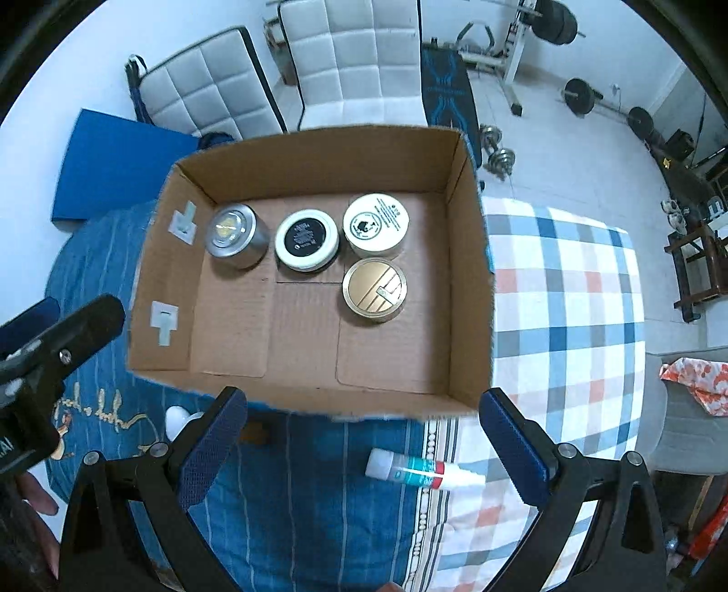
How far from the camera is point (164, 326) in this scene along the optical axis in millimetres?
263

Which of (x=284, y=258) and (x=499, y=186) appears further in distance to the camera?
(x=499, y=186)

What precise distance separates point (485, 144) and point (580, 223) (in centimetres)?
103.4

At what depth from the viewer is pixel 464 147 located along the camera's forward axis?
21.8cm

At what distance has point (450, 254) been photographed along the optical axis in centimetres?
29.4

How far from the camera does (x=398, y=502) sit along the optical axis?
0.837ft

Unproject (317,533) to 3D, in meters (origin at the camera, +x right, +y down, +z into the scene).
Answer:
(-0.055, 0.271, 0.252)

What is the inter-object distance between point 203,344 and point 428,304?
0.273 m

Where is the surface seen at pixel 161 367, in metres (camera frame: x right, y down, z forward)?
(-0.230, 0.069, 0.253)

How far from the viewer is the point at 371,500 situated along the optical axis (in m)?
0.258

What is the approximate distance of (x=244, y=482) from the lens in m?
0.271

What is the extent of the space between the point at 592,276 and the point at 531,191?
41.27 inches

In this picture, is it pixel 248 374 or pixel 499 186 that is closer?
pixel 248 374

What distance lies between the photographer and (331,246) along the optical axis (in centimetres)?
28.7

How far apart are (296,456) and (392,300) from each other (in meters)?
0.200

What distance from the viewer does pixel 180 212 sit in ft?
0.899

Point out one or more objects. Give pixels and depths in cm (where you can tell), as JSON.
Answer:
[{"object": "cardboard box", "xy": [318, 401]}, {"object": "tube", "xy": [423, 474], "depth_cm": 24.1}]
